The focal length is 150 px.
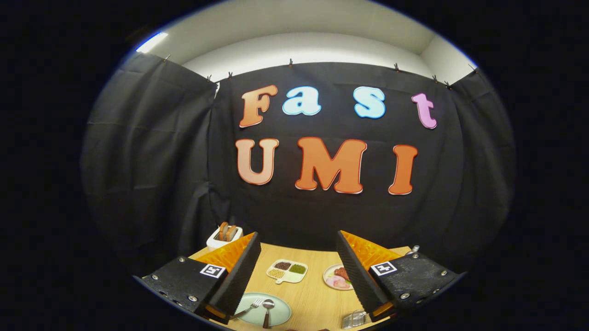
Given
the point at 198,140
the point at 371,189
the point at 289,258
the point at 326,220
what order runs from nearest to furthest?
the point at 289,258
the point at 371,189
the point at 326,220
the point at 198,140

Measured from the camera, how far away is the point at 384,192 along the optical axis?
728 millimetres

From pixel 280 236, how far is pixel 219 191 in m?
0.581

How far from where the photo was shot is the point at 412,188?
2.225ft

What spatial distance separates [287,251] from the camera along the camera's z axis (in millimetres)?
731

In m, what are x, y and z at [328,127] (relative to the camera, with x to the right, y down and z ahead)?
(0.169, -0.281, 0.788)

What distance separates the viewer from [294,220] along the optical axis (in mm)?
877

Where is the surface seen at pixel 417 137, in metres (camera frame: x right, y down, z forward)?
(0.690, -0.224, 0.647)

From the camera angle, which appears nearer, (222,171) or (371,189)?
(371,189)

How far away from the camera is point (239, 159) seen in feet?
3.136

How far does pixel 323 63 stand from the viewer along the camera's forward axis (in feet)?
2.495

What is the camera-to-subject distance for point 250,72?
91.0cm

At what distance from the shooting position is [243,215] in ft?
3.264

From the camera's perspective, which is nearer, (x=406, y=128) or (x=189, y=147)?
(x=406, y=128)

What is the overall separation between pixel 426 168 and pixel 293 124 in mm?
853

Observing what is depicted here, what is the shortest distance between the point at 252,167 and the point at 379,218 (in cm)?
85.1

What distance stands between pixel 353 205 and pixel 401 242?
489mm
